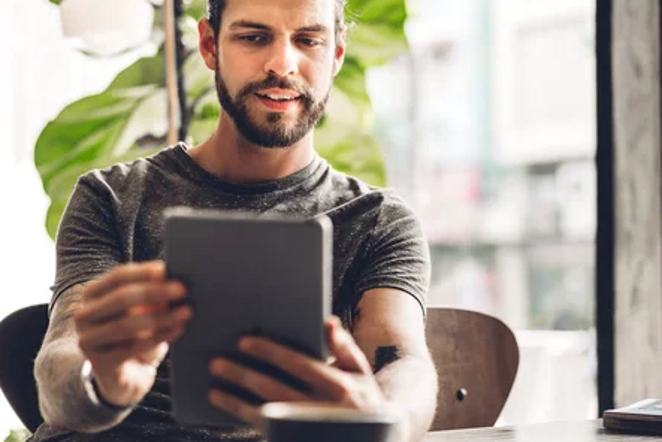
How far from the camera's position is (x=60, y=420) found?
136 centimetres

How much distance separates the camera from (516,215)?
7240mm

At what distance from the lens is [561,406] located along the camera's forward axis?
4092 millimetres

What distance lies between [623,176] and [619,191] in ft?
0.11

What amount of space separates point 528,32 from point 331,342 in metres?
6.25

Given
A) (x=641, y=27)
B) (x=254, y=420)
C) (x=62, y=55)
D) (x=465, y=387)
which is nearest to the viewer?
(x=254, y=420)

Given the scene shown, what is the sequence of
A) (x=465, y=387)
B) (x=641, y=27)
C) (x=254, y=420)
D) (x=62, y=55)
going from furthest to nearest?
(x=62, y=55), (x=641, y=27), (x=465, y=387), (x=254, y=420)

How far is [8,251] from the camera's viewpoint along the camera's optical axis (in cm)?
350

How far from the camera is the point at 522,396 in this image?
14.1 feet

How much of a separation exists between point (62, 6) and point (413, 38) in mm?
4745

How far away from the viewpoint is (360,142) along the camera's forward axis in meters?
2.79

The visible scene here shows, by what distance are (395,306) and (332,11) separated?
493 mm

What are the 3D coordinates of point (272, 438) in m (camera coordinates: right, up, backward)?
(-0.04, -0.16, -0.85)

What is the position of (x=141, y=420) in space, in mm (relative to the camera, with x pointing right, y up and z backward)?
(-265, -278, -1590)

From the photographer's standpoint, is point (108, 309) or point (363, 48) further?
point (363, 48)

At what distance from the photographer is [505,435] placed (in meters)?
1.45

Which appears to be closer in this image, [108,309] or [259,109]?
[108,309]

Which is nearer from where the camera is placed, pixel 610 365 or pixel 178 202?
pixel 178 202

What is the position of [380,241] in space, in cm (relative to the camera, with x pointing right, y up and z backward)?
(8, -3, -172)

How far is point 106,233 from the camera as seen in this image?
1667 mm

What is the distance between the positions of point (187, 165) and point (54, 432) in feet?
1.50

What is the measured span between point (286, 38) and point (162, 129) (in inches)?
50.9

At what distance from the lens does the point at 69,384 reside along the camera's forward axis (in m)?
1.31
